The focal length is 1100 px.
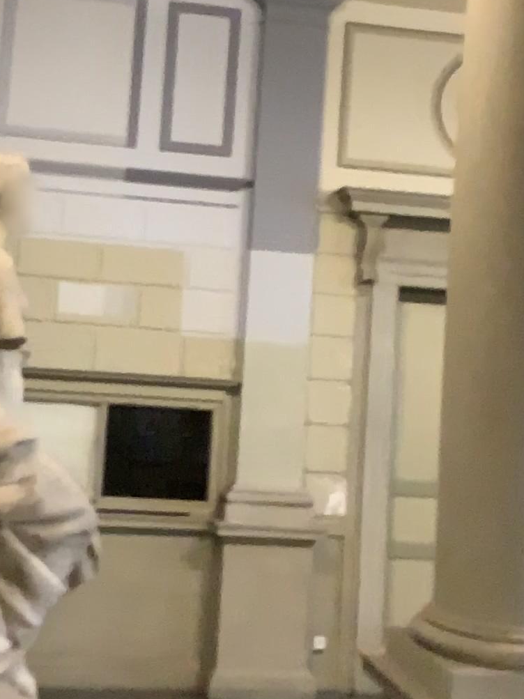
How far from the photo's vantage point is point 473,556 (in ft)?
14.8

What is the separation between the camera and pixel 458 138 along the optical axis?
4.70 meters

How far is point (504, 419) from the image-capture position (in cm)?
450

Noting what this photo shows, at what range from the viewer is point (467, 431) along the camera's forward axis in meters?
4.53

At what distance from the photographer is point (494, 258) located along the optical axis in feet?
14.8
